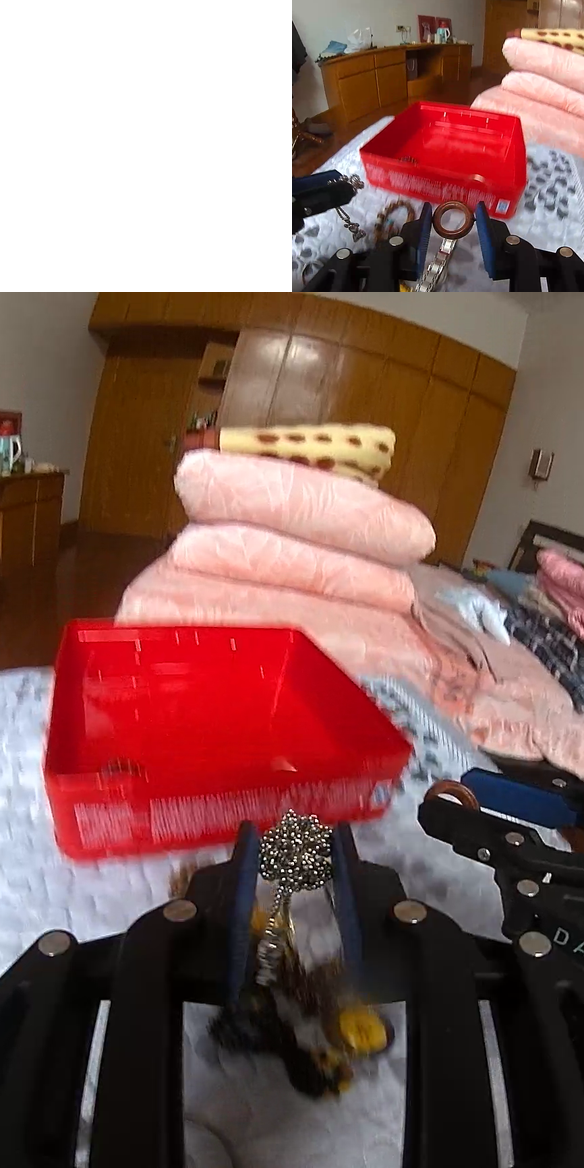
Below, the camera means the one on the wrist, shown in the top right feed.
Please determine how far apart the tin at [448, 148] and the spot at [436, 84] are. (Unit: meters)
roughly 1.956 m
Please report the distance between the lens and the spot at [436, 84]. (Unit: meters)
It's 2.171 m away.
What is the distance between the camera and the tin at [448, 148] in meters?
It's roughly 0.377 m from the lens.
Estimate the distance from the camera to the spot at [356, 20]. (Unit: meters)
1.461 m.
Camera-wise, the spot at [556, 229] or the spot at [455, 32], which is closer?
It's the spot at [556, 229].
